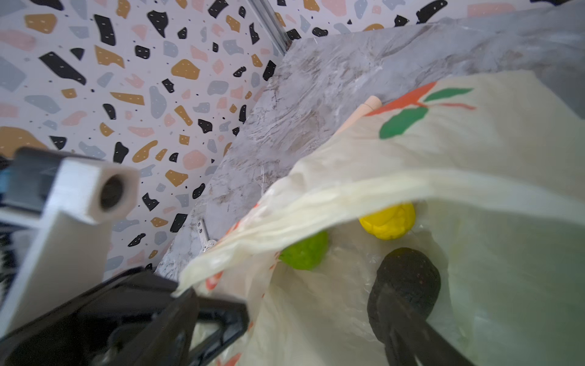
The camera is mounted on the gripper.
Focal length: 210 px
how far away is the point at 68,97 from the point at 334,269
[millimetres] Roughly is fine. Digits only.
550

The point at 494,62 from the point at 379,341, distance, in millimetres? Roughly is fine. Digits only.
360

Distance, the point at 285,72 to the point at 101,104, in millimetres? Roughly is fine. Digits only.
409

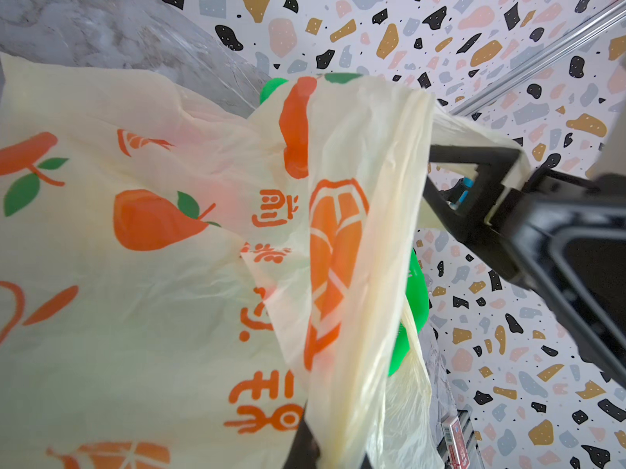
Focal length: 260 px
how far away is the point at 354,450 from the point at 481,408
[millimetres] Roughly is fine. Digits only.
834

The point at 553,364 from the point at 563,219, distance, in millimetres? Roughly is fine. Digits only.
759

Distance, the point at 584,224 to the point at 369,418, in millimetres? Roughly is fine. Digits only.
83

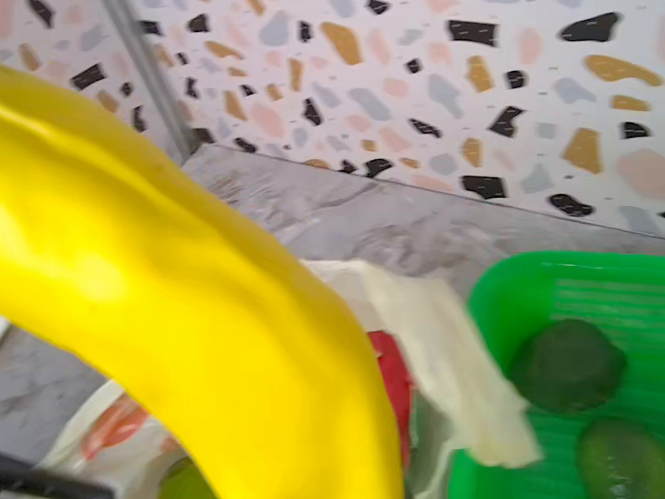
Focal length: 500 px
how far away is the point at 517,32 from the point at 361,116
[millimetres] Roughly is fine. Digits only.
229

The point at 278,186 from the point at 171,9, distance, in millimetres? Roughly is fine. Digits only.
284

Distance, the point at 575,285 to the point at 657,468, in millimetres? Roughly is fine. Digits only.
131

